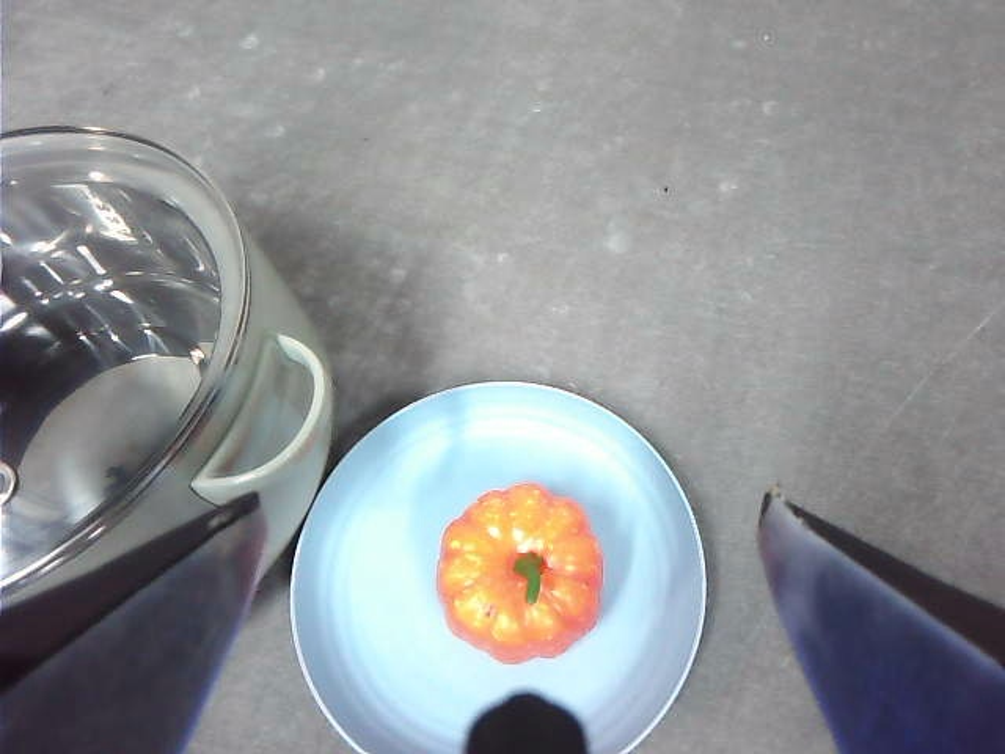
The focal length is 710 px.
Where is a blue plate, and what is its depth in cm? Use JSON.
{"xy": [396, 682], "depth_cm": 33.9}
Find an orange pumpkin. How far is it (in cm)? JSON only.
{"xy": [522, 561], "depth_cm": 30.8}
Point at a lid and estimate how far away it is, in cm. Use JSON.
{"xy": [123, 289], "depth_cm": 38.5}
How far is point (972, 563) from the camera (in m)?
0.350
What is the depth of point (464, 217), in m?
0.482
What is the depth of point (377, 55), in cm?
57.0
